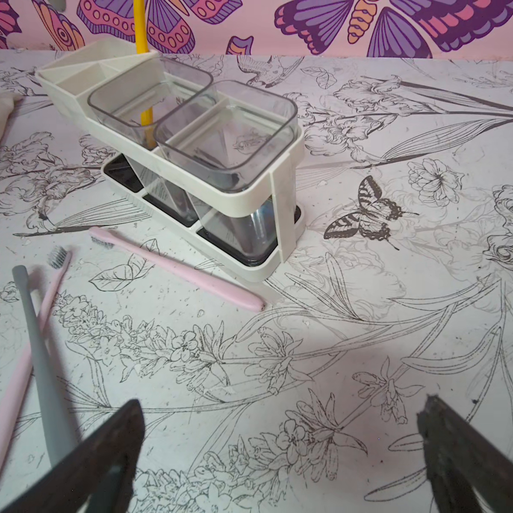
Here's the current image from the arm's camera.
How far must the end effector move forward until its tips are level with the grey handle? (Unit: mm) Format: JSON Answer: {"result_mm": 58}
tool tip to the pink toothbrush at <235, 294>, distance please
(Unit: mm) Format: JSON Answer: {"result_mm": 150}
The grey handle: lateral and vertical shift needed to align the TCP? (Unit: mm) Format: JSON Count right and down as positive. Answer: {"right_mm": -149, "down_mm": 98}
